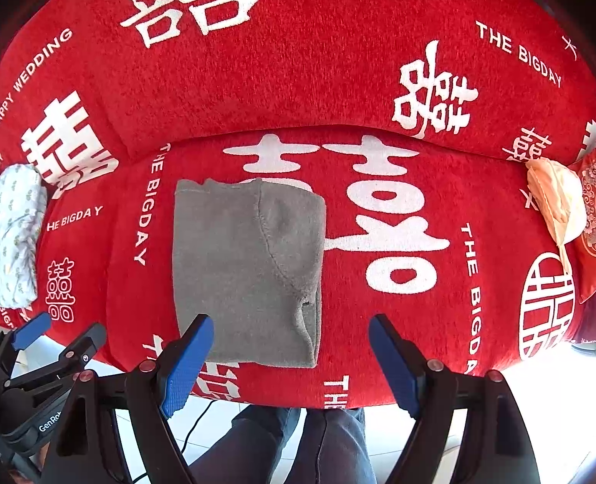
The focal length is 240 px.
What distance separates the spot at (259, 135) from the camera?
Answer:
44.2 centimetres.
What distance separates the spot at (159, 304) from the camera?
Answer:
35.3 centimetres.
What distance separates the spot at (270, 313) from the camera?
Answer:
29.9 centimetres.
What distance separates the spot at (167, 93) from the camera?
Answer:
30.6 centimetres.
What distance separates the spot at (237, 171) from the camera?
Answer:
41.5 centimetres.
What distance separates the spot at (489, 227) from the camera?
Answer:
37.8 centimetres.
